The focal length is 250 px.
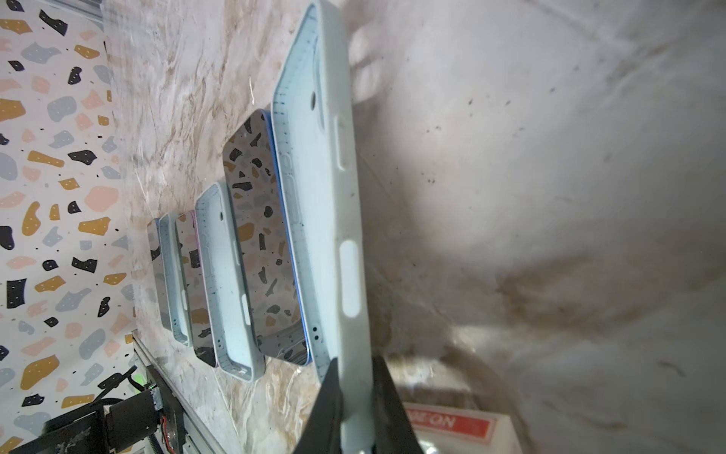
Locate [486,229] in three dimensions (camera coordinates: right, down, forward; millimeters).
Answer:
(43, 2, 86)

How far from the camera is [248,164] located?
0.166 m

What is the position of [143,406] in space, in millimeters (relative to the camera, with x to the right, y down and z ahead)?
(-335, 267, 399)

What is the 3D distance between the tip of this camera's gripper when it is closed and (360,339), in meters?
0.024

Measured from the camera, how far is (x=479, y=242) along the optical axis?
0.287 ft

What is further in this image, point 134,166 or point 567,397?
point 134,166

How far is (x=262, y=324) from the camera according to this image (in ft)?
0.565

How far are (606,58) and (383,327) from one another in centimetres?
11.1

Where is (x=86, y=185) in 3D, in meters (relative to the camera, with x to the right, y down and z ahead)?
(-0.630, -0.083, 0.591)

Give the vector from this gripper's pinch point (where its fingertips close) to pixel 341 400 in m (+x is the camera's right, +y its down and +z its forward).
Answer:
(-0.004, -0.002, -0.020)

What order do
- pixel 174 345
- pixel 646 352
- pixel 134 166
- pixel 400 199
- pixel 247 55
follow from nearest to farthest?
pixel 646 352, pixel 400 199, pixel 247 55, pixel 174 345, pixel 134 166

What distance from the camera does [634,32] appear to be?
0.061 metres

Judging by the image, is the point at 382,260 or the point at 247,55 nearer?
the point at 382,260

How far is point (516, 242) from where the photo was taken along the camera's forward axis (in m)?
0.080

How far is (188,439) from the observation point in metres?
0.362

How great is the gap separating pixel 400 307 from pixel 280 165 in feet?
0.318

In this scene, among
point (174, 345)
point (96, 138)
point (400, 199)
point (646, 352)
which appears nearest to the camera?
point (646, 352)

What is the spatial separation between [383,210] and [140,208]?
53.4 centimetres

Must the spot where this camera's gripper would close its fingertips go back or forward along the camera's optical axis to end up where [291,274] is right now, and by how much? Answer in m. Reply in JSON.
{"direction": "forward", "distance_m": 0.060}

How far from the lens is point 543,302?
0.077 metres

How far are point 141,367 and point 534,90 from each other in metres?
0.798

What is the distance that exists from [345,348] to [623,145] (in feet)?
0.293

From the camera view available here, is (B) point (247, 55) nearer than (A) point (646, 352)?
No

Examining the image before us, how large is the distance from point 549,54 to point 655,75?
23 mm

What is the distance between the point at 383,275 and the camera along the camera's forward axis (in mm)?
115

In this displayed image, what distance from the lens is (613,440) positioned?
6.9 centimetres

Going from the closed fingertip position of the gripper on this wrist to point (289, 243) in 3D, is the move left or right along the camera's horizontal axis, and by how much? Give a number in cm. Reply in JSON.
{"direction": "left", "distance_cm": 3.9}
